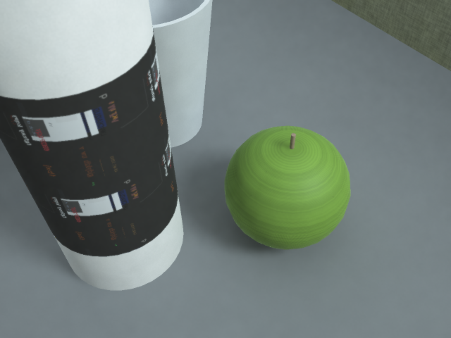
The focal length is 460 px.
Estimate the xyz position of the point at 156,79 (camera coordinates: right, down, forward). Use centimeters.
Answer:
(-3.0, -3.8, 19.8)

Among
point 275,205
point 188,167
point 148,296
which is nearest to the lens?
point 275,205

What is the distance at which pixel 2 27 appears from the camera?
0.14 metres

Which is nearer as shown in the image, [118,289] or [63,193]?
[63,193]

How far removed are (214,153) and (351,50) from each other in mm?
181

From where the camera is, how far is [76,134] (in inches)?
7.02

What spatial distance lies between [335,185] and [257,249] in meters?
0.07

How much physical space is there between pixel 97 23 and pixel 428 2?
473 millimetres

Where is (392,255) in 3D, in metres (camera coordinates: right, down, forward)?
(0.105, 0.055, 0.290)

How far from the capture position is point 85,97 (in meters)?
0.17

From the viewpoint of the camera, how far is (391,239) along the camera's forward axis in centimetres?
29.8

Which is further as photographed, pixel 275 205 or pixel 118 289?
pixel 118 289

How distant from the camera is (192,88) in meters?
0.32

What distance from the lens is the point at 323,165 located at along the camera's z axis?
0.25 metres

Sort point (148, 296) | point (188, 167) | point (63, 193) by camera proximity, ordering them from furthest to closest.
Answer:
1. point (188, 167)
2. point (148, 296)
3. point (63, 193)

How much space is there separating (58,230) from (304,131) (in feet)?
0.48

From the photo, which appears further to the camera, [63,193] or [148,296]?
[148,296]

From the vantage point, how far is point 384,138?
14.05 inches

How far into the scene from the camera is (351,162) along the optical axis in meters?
0.34

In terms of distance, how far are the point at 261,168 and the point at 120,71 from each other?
10.7cm

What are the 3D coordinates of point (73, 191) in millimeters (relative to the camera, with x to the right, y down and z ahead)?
(-67, 10, 204)

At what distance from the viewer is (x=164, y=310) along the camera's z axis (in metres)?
0.27

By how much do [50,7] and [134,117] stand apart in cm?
5.9
